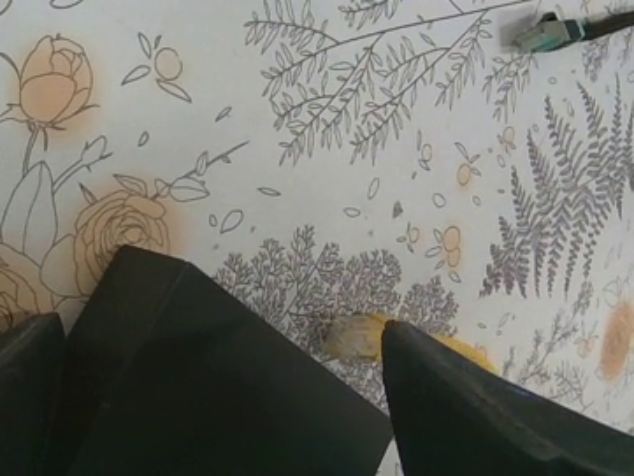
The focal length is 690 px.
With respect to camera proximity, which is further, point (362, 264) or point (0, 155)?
point (362, 264)

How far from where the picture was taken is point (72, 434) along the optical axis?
131 millimetres

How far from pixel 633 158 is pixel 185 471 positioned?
0.320 meters

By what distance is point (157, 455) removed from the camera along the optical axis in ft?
0.464

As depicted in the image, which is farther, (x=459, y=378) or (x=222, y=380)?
(x=222, y=380)

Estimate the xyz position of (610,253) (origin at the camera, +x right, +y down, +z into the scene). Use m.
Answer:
(0.151, 0.008, 0.380)

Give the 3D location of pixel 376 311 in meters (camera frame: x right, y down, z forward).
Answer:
(0.019, 0.025, 0.235)

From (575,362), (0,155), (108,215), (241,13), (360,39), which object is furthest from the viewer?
(575,362)

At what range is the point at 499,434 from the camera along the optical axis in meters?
0.090

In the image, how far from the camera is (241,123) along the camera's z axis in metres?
0.179

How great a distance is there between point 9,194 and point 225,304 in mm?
51

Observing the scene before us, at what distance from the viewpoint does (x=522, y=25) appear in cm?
28.0

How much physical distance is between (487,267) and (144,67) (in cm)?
17.7

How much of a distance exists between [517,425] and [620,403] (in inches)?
14.93

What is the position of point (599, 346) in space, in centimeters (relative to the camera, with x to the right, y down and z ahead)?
(15.0, 5.9, 38.9)

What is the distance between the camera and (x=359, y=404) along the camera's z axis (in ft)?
0.624

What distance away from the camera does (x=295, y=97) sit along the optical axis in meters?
0.193

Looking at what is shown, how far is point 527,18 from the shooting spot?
0.922 feet

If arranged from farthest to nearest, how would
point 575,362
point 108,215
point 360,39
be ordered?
point 575,362, point 360,39, point 108,215

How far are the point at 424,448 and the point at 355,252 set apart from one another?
4.15 inches

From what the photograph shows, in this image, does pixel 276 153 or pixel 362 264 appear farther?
pixel 362 264

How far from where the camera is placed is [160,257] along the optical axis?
0.147 metres

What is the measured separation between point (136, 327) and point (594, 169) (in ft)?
0.900
